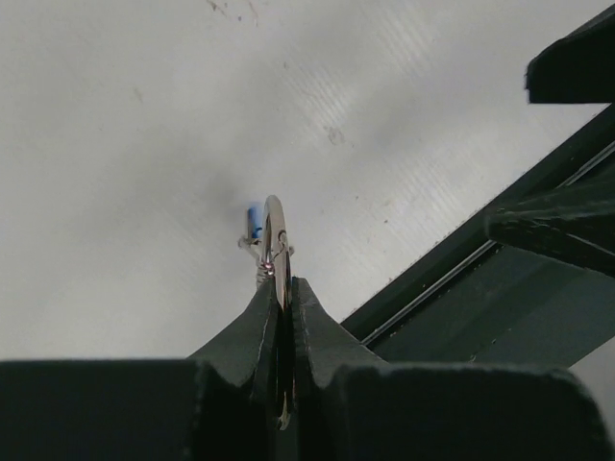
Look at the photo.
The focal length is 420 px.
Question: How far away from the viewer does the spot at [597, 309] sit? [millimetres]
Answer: 337 mm

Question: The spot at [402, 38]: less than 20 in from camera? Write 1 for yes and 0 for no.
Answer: 1

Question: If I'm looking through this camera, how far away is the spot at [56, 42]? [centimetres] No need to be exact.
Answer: 27 cm

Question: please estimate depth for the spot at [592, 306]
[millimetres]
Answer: 337 mm

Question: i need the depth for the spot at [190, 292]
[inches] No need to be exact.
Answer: 12 in

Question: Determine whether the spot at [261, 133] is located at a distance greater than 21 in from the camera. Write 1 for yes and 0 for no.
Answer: 0

